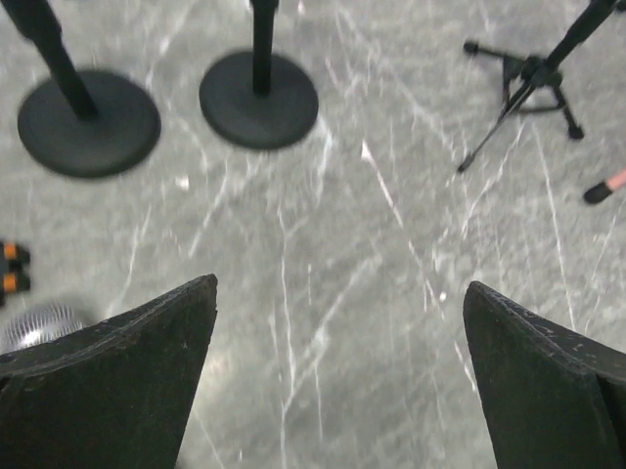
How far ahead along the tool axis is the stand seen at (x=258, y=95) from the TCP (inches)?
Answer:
11.0 inches from the fingertips.
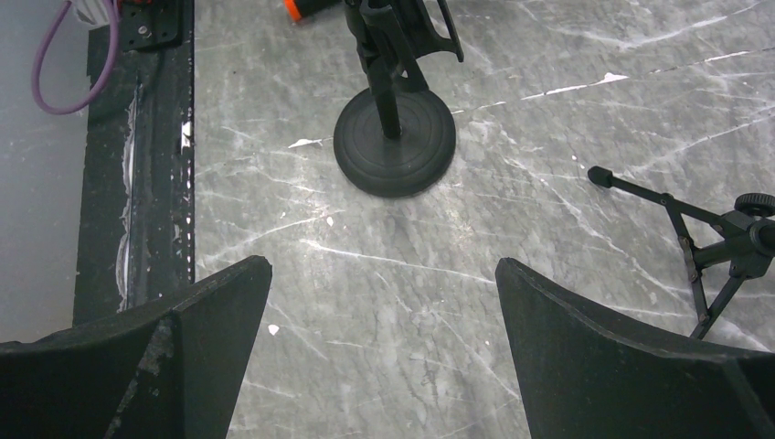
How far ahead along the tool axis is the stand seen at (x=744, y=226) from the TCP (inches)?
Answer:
2.8 inches from the fingertips.
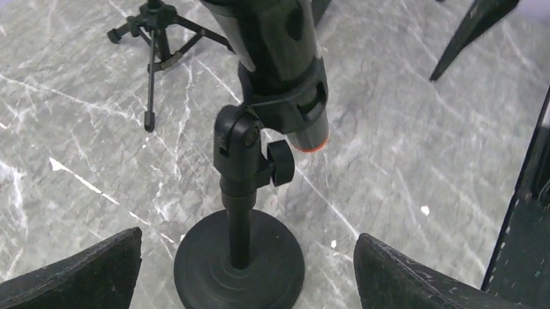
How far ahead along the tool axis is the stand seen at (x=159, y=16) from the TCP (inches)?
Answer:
12.3 inches from the fingertips.
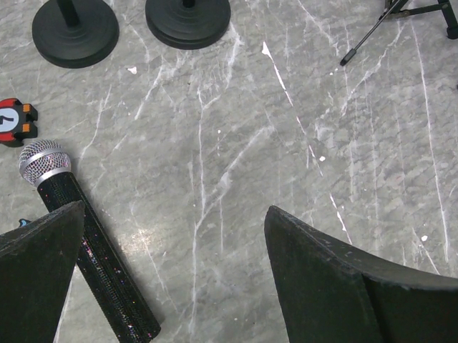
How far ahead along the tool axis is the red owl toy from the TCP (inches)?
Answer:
7.1 inches from the fingertips.
